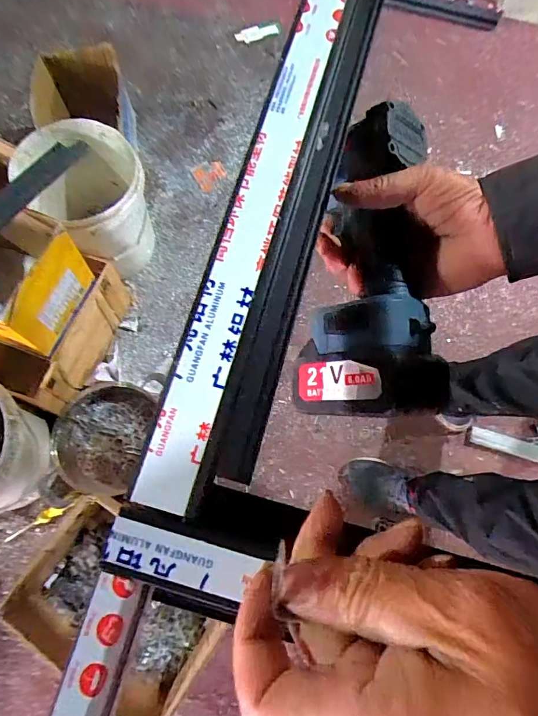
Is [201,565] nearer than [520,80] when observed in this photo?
Yes

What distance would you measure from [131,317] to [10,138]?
0.689m

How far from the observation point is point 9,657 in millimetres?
954

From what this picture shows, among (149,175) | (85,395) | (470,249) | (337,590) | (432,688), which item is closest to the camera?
(432,688)

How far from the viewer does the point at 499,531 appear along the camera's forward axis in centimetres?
70.8

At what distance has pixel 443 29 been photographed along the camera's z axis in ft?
5.136

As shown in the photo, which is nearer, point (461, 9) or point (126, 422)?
point (126, 422)

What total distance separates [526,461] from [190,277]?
1005mm

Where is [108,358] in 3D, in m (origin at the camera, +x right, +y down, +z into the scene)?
(-0.412, 0.000, 1.116)

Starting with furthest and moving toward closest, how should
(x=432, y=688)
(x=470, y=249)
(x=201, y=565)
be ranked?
(x=470, y=249) → (x=201, y=565) → (x=432, y=688)

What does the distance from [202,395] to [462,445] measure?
1084 mm

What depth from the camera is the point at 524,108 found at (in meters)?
1.527

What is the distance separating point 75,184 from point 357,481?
1068mm

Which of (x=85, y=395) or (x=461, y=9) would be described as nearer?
(x=85, y=395)

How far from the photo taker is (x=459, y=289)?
34.9cm

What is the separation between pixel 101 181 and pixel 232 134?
471 millimetres

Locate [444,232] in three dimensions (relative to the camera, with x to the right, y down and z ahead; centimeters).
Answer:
(13.3, -9.5, 33.2)

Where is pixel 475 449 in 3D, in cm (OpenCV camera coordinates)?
(53.7, 23.8, 114.5)

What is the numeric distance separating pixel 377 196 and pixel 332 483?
90.4 cm

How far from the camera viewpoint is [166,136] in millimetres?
1358

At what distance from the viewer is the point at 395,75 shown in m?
1.473

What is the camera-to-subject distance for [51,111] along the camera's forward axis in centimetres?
120.1

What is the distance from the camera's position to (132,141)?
1.326 meters
